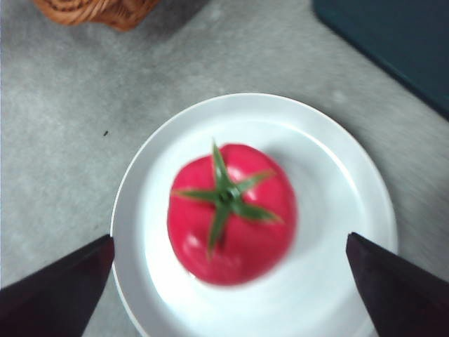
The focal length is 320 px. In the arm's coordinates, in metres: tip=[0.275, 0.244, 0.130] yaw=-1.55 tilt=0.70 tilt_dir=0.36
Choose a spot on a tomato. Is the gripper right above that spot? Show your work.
Tomato: at (233, 213)
Going straight down, the gripper lands at: (253, 247)
Error right in the image ~ -0.010 m
Error up in the image ~ 0.017 m
Image right, in the arm's axes = (cos(yaw), sin(yaw)) = (cos(-1.55), sin(-1.55)) = (0.021, -1.000)
Image up, in the arm's axes = (-sin(yaw), cos(yaw)) = (1.000, 0.021)
Move = error right * image right + error up * image up = -0.010 * (0.021, -1.000) + 0.017 * (1.000, 0.021) = (0.017, 0.010) m
Target = tip + move = (0.275, 0.244) + (0.017, 0.010) = (0.292, 0.254) m
Distance to move = sqrt(0.017**2 + 0.010**2) = 0.01972 m
Lined up (within 0.02 m)? 0.01972 < 0.02, so yes
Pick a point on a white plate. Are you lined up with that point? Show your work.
White plate: at (307, 298)
Going straight down, the gripper lands at: (253, 247)
Error right in the image ~ 0.023 m
Error up in the image ~ -0.028 m
Image right, in the arm's axes = (cos(yaw), sin(yaw)) = (cos(-1.55), sin(-1.55)) = (0.021, -1.000)
Image up, in the arm's axes = (-sin(yaw), cos(yaw)) = (1.000, 0.021)
Move = error right * image right + error up * image up = 0.023 * (0.021, -1.000) + (-0.028) * (1.000, 0.021) = (-0.028, -0.024) m
Target = tip + move = (0.275, 0.244) + (-0.028, -0.024) = (0.247, 0.220) m
Distance to move = sqrt((-0.028)**2 + (-0.024)**2) = 0.037 m
Lined up (within 0.02 m)? 0.037 >= 0.02, so no
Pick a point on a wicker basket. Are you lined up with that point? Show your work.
Wicker basket: at (122, 14)
Going straight down, the gripper lands at: (253, 247)
Error right in the image ~ -0.110 m
Error up in the image ~ 0.184 m
Image right, in the arm's axes = (cos(yaw), sin(yaw)) = (cos(-1.55), sin(-1.55)) = (0.021, -1.000)
Image up, in the arm's axes = (-sin(yaw), cos(yaw)) = (1.000, 0.021)
Move = error right * image right + error up * image up = -0.110 * (0.021, -1.000) + 0.184 * (1.000, 0.021) = (0.182, 0.114) m
Target = tip + move = (0.275, 0.244) + (0.182, 0.114) = (0.457, 0.358) m
Distance to move = sqrt(0.182**2 + 0.114**2) = 0.215 m
Lined up (within 0.02 m)? 0.215 >= 0.02, so no
